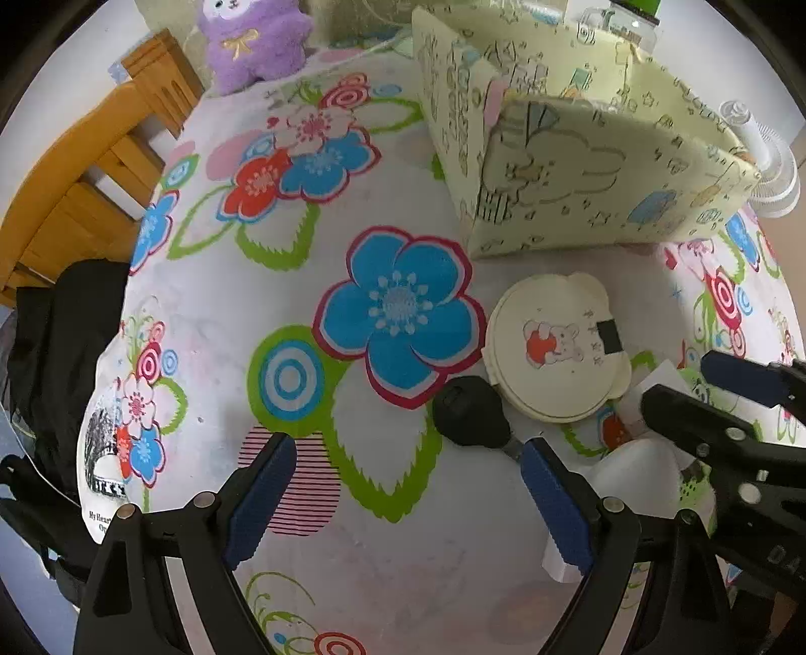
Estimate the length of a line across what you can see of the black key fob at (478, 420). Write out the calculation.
Physical size ≈ 2.9 cm
Endpoints: (471, 446), (489, 384)
Size in the image = sqrt((489 - 471)^2 + (446 - 384)^2) = 65 px
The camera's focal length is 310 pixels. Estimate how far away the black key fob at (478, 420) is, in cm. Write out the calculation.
Depth = focal length * physical size / size in the image = 310 * 2.9 / 65 = 13.8 cm
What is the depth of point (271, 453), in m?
0.095
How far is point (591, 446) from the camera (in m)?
0.130
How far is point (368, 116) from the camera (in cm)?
19.2
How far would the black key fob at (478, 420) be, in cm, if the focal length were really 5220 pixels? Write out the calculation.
Depth = focal length * physical size / size in the image = 5220 * 2.9 / 65 = 232.9 cm
